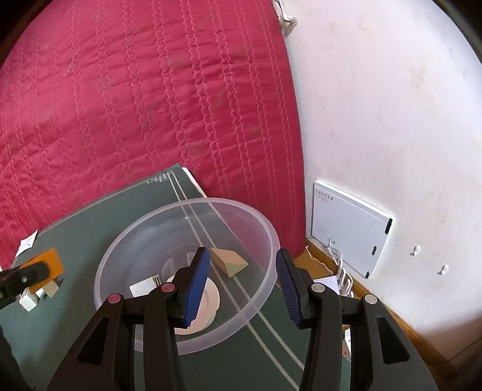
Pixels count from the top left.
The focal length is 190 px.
<question>Between the disc and the white panel, which is further from where the shot was taken?</question>
<answer>white panel</answer>
<question>Could you tell me whether the tan wedge would fit into a gap 22 millimeters wide? Answer yes or no.</question>
<answer>No</answer>
<question>Quick one: the bowl or the tan wedge, which is farther out from the camera?</question>
<answer>bowl</answer>
